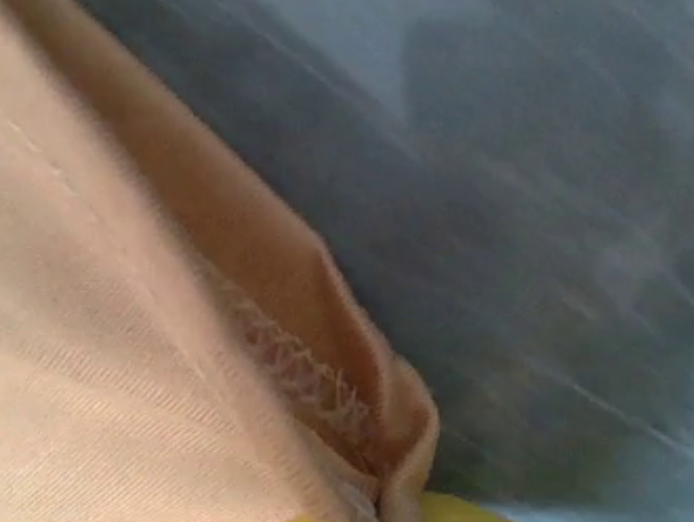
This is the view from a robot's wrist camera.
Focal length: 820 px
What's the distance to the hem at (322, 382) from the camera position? The hem at (322, 382) sits about 3.5 inches away.
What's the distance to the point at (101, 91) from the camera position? The point at (101, 91) sits about 3.3 inches away.
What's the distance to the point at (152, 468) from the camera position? The point at (152, 468) sits about 4.0 inches away.
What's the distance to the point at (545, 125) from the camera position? The point at (545, 125) sits about 2.9 inches away.
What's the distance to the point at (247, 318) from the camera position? The point at (247, 318) sits about 3.4 inches away.
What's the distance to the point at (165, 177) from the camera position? The point at (165, 177) sits about 3.3 inches away.
